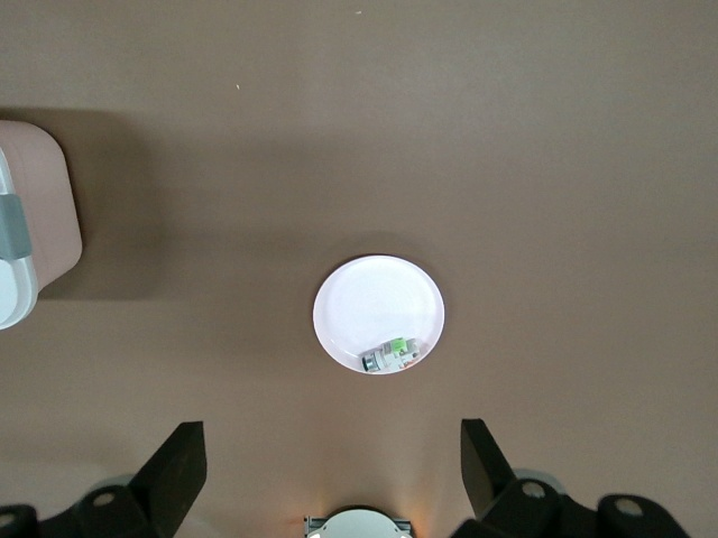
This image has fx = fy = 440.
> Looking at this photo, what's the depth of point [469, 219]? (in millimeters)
Looks like 581 millimeters.
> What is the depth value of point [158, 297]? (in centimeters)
62.4 centimeters from the camera.
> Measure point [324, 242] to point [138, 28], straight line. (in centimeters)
roughly 33.9 centimeters
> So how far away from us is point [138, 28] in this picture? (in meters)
Approximately 0.508 meters.
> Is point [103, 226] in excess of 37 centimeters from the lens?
yep
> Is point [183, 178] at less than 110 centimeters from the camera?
yep
